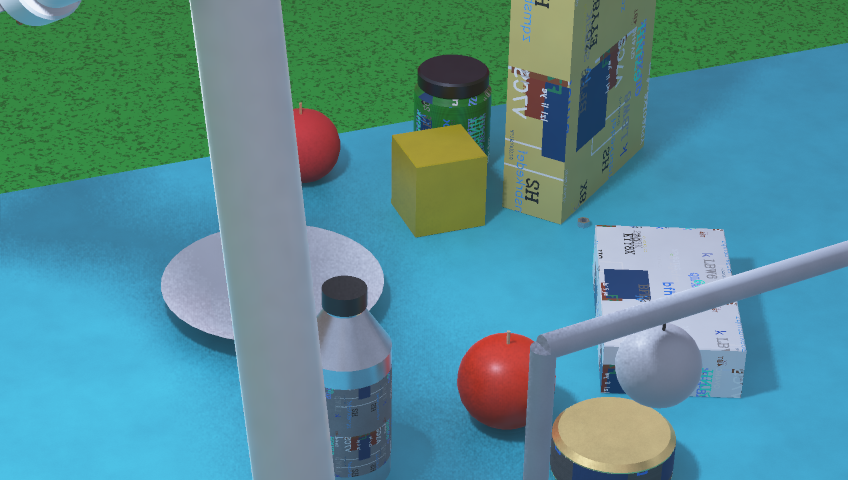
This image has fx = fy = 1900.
Between the can seen at (x=612, y=442) and the box seen at (x=438, y=180), how far is it? No need to be exact.
Answer:
Approx. 0.4 metres
Distance between the ball seen at (x=659, y=366) and the bottle seen at (x=356, y=381) please
No need to be exact.
Answer:
Approx. 0.4 metres
Find the depth of the bottle seen at (x=356, y=381). No need to be exact.
Answer:
Approx. 1.2 metres
the depth at the spot at pixel (x=471, y=286)? No need to be exact.
Answer:
Approx. 1.5 metres
How much distance separates the camera from the spot at pixel (x=58, y=311)? No need to be exact.
Answer:
Approx. 1.5 metres
Are the camera and the can seen at (x=612, y=442) separated by more than 2 metres? Return a boolean.
Answer:
False
The spot at pixel (x=735, y=318) is how far from the camera? No need to be exact.
Answer:
Approx. 1.4 metres
